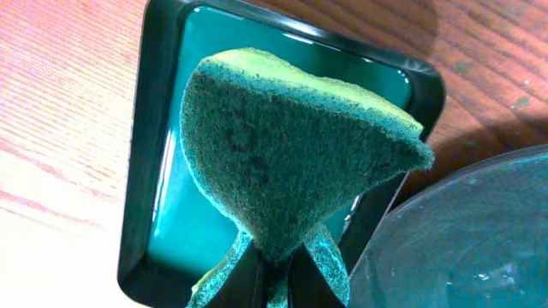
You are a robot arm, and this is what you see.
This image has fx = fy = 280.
Range to the sponge seen at x=282, y=146? Reply in plain English.
Answer:
Approximately 77 mm.
Range to the small rectangular tray seen at x=140, y=171? Reply in plain English.
Answer:
Approximately 224 mm.
Range to the surface at x=384, y=40? Reply in plain English.
Answer:
Approximately 193 mm.
Range to the surface at x=517, y=293? Reply in plain English.
Answer:
Approximately 245 mm.
Range to the surface at x=343, y=53? Reply in plain English.
Answer:
Approximately 197 mm.
